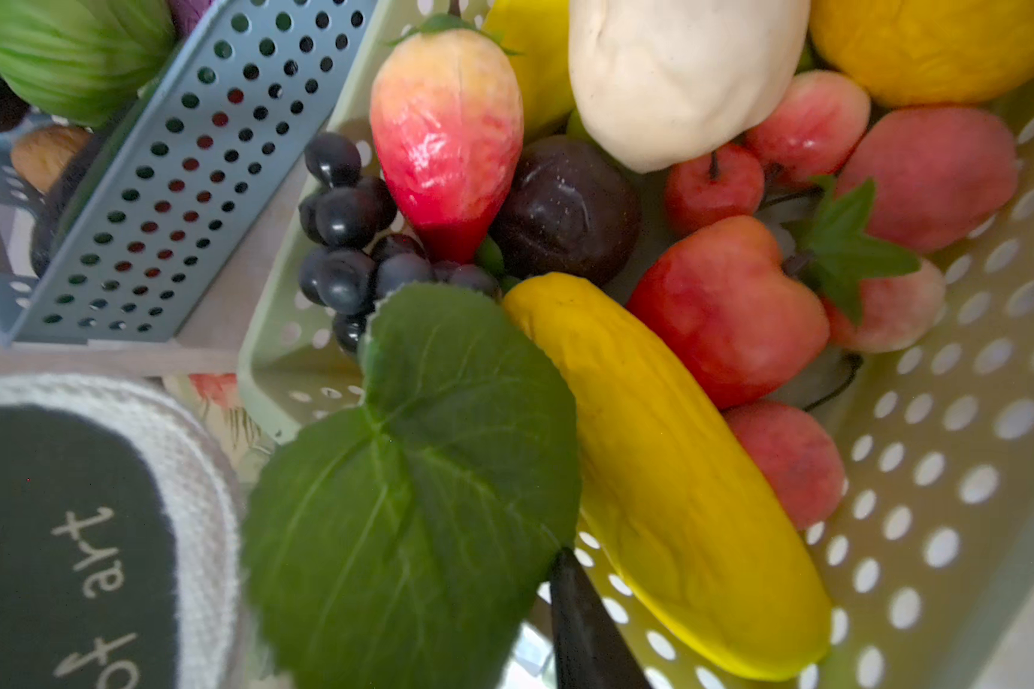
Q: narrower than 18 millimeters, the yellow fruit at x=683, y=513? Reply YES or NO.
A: NO
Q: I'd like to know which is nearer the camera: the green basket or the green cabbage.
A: The green basket
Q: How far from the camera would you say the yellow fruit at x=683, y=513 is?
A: Approximately 98 millimeters
